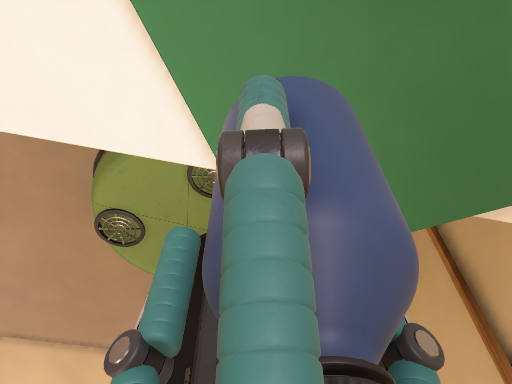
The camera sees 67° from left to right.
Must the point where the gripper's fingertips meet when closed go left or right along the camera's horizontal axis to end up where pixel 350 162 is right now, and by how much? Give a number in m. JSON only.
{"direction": "right", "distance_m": 0.020}

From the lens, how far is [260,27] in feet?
0.904

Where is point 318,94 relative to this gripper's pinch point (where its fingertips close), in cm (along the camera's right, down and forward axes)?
(1.7, -4.0, -0.2)

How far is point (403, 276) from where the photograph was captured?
86 millimetres

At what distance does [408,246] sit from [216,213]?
4.7 centimetres

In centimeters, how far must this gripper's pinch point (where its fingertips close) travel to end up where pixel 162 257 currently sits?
4.0

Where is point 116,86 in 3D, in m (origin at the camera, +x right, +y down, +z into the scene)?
(-0.114, -0.087, 0.318)

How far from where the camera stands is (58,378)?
5.610 feet

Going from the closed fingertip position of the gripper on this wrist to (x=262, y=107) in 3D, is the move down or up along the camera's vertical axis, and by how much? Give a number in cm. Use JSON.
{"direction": "up", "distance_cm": 2.7}

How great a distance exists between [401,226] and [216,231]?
0.142ft

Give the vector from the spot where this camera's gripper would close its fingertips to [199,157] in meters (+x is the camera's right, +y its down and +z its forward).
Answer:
(-0.056, -0.039, 0.227)

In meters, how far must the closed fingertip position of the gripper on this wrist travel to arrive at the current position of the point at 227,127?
0.034

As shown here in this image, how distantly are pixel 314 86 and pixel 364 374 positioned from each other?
0.096 m

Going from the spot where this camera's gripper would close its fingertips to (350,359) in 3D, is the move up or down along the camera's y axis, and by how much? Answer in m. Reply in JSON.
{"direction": "down", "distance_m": 0.023}

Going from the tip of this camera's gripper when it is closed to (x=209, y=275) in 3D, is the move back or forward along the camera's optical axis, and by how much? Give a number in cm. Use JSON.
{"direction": "back", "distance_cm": 4.0}

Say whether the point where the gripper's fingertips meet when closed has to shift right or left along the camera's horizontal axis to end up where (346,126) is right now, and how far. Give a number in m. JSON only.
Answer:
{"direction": "right", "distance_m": 0.024}

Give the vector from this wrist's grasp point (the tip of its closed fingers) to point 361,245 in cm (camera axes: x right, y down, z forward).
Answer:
(1.8, 0.4, -5.1)

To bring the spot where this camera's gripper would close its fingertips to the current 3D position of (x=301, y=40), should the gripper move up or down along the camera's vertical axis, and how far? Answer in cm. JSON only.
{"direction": "up", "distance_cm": 11.7}

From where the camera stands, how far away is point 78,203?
1.319 meters

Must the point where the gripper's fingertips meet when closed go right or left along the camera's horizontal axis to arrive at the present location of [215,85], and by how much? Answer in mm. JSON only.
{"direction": "left", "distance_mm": 35}
